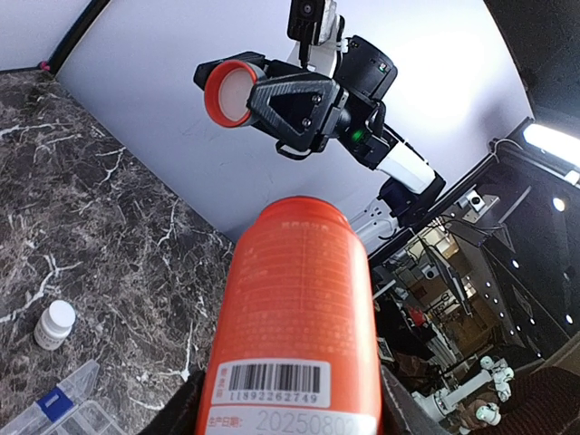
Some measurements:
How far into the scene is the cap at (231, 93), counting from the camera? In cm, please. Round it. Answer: 21
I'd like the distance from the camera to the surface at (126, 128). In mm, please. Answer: 681
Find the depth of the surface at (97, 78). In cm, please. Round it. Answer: 62
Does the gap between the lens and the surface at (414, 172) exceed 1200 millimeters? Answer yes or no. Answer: no
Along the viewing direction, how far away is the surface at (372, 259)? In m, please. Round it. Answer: 0.89
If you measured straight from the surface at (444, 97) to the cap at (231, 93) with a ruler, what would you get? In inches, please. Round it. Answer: 27
